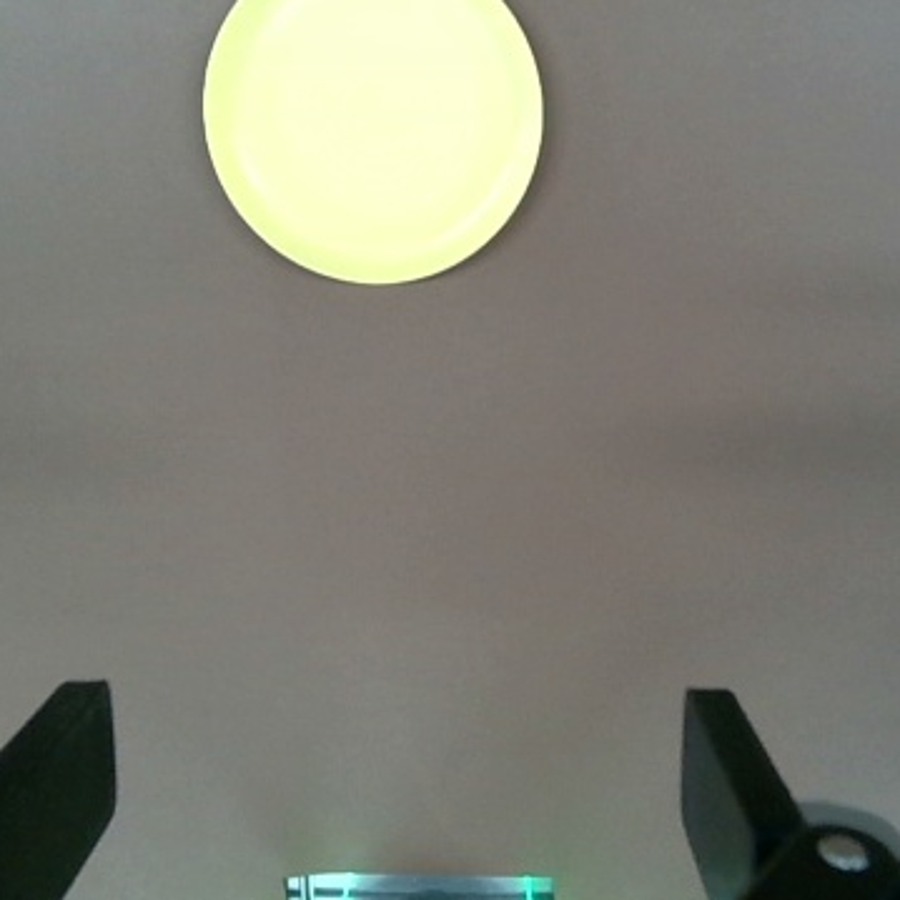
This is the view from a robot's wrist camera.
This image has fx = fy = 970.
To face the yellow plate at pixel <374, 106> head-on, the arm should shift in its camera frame up.
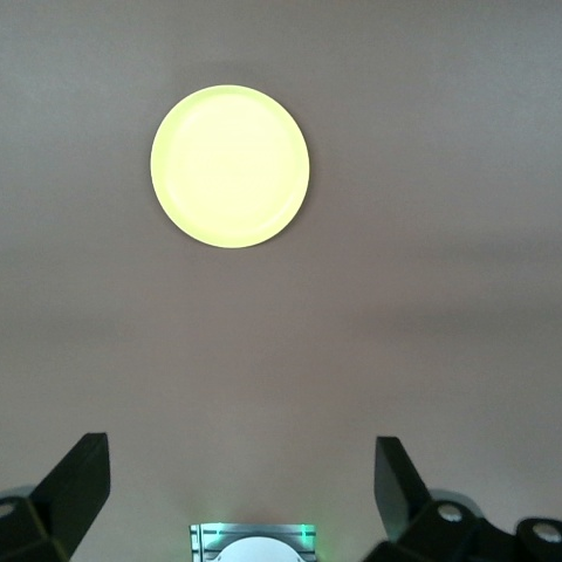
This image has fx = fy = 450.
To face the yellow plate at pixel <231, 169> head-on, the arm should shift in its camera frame up.
